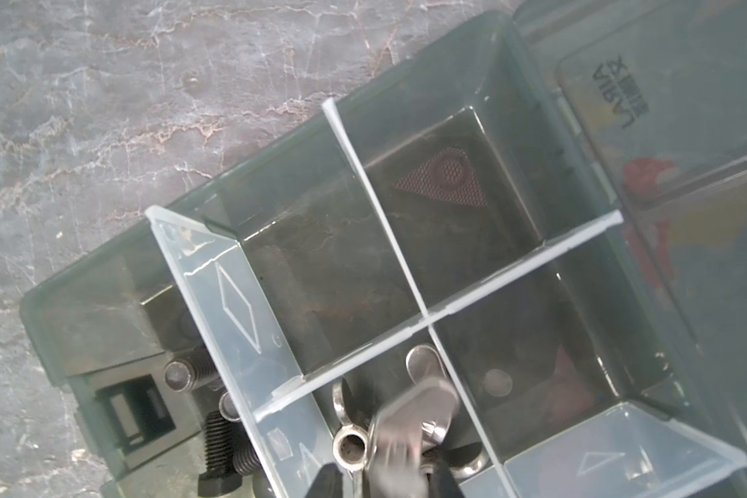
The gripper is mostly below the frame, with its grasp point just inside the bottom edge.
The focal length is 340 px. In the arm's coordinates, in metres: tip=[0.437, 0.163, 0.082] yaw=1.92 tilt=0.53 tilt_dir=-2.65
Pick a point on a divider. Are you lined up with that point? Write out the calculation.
Divider: at (245, 340)
Where the gripper would land: (391, 435)
Gap right in the image ≈ -0.053 m
Gap up in the image ≈ 0.036 m
Image right, in the arm's axes = (cos(yaw), sin(yaw)) = (cos(1.92), sin(1.92)) = (-0.342, 0.940)
Image up, in the arm's axes = (-sin(yaw), cos(yaw)) = (-0.940, -0.342)
Move = gap right · image right + gap up · image up = -0.053 · (-0.342, 0.940) + 0.036 · (-0.940, -0.342) = (-0.016, -0.062) m
New position = tip + move = (0.437, 0.163) + (-0.016, -0.062) = (0.421, 0.101) m
Length of the move = √((-0.016)² + (-0.062)²) = 0.064 m
Lined up (within 0.02 m)? 0.064 ≥ 0.02, so no
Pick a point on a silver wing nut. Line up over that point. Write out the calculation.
Silver wing nut: at (403, 439)
Where the gripper would land: (391, 435)
Gap right in the image ≈ 0.005 m
Gap up in the image ≈ -0.002 m
Image right, in the arm's axes = (cos(yaw), sin(yaw)) = (cos(1.92), sin(1.92)) = (-0.342, 0.940)
Image up, in the arm's axes = (-sin(yaw), cos(yaw)) = (-0.940, -0.342)
Move = gap right · image right + gap up · image up = 0.005 · (-0.342, 0.940) + (-0.002) · (-0.940, -0.342) = (0.000, 0.005) m
New position = tip + move = (0.437, 0.163) + (0.000, 0.005) = (0.437, 0.168) m
Length of the move = √(0.000² + 0.005²) = 0.005 m
Lined up already (within 0.02 m)? 0.005 < 0.02, so yes
